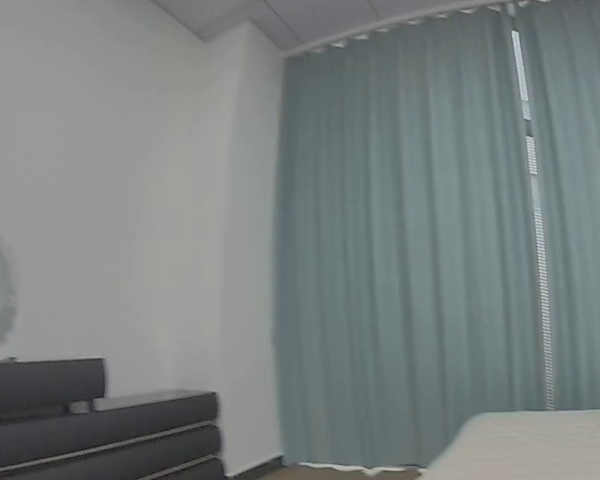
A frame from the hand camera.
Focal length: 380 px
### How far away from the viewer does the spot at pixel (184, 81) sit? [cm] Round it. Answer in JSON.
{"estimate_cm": 271}

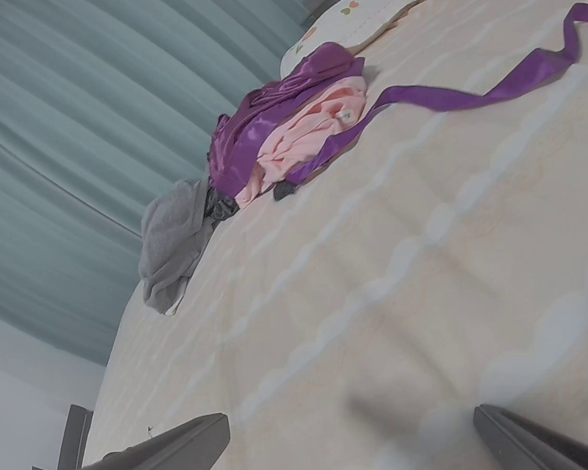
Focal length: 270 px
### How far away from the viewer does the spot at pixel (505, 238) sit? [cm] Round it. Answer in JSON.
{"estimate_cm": 9}

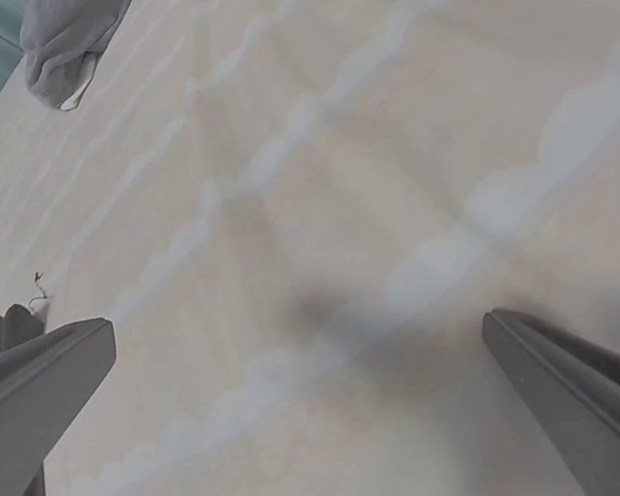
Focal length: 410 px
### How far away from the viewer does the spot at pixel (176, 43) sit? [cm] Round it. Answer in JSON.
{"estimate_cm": 25}

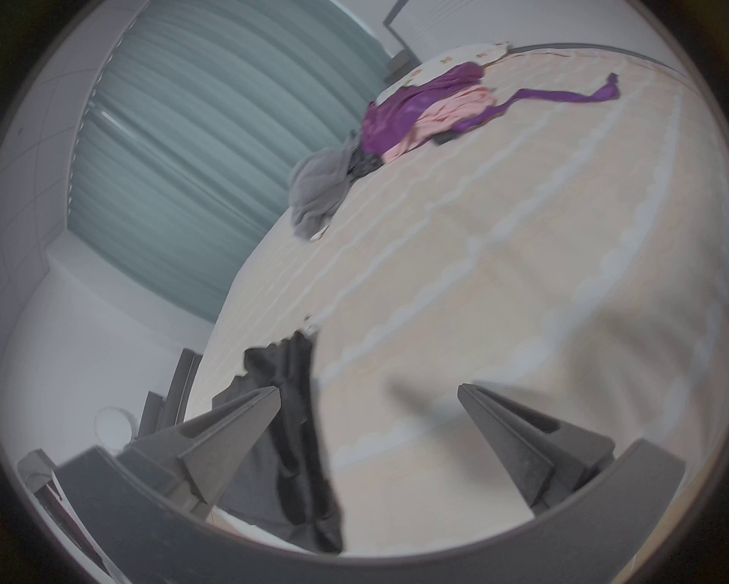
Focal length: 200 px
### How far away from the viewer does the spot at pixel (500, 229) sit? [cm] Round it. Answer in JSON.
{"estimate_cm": 13}

